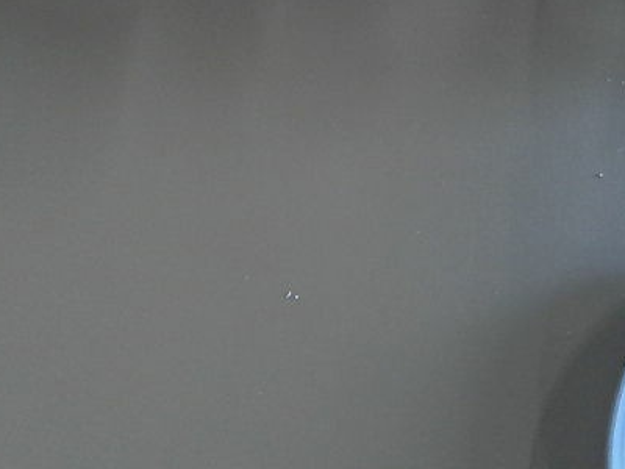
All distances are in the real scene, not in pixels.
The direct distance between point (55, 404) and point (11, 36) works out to 6.9 in.
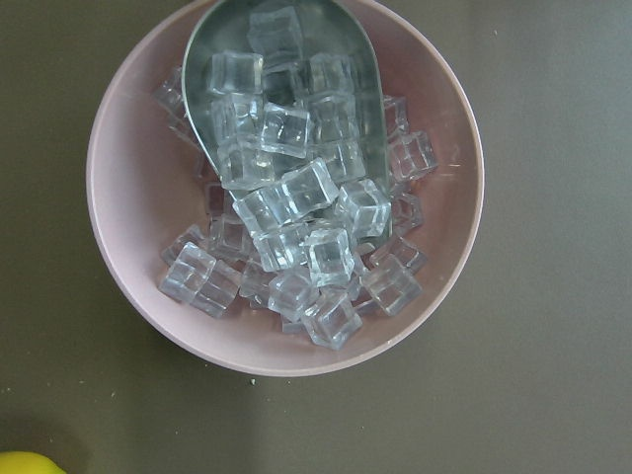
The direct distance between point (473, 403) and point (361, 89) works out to 9.2 in.
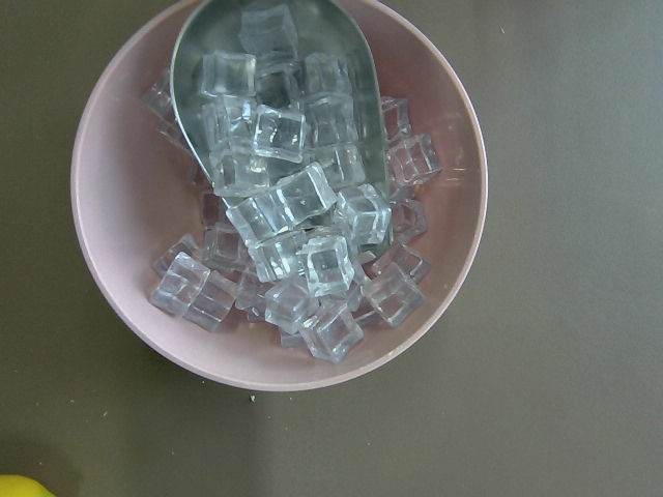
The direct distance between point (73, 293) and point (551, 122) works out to 13.7 in.
